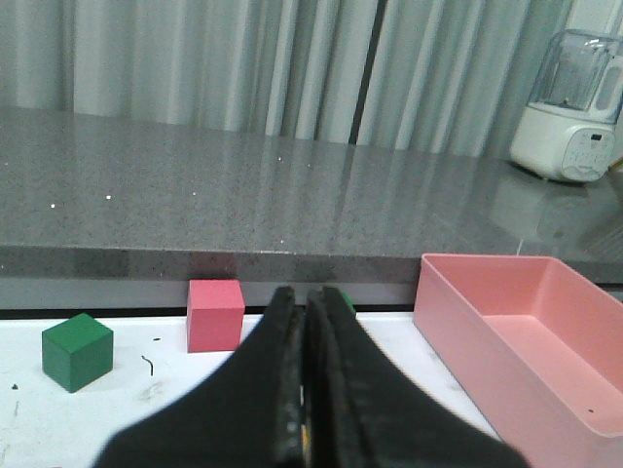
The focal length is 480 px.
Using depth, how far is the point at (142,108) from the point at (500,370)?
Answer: Taking depth into account, the point at (142,108) and the point at (500,370) are 37.2 in apart.
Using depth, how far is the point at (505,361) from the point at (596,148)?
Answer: Taking depth into account, the point at (505,361) and the point at (596,148) are 36.8 in apart.
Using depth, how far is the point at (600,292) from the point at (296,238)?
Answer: Taking depth into account, the point at (600,292) and the point at (296,238) are 16.7 in apart.
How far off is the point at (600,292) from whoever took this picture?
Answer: The point at (600,292) lies at roughly 26.0 in from the camera.
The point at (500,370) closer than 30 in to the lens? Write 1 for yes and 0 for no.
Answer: 1
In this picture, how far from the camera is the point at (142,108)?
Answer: The camera depth at the point at (142,108) is 43.9 in.
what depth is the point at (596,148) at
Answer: In camera coordinates, the point at (596,148) has a depth of 47.6 in.
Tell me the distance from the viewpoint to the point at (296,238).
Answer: The camera sees the point at (296,238) at a depth of 26.3 in.
